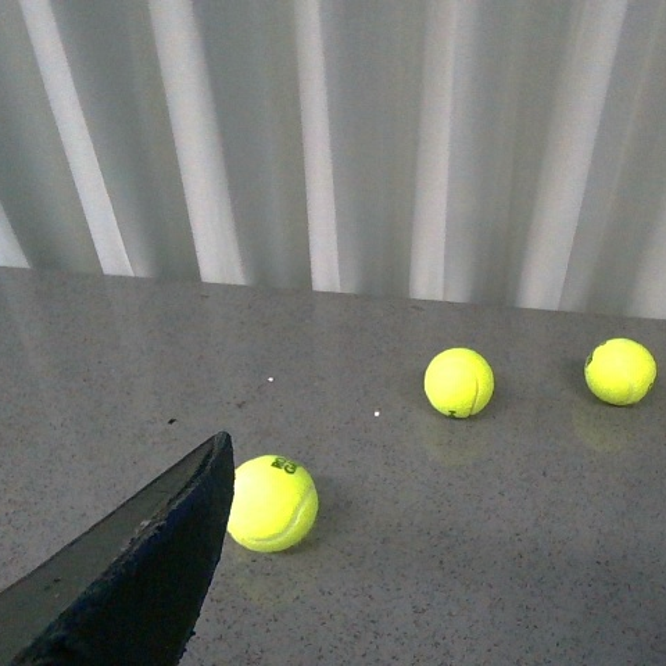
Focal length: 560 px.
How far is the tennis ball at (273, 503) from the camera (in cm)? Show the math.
True size ~ 6.5 cm
Opposite edges: (267, 551), (281, 456)
Size in pixels = sqrt((281 - 267)**2 + (551 - 456)**2) = 96 px
Distance = focal length * true size / size in pixels = 560 * 6.5 / 96 = 37.9 cm
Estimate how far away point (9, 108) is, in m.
0.685
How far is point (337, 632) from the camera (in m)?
0.354
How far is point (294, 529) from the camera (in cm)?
38.4
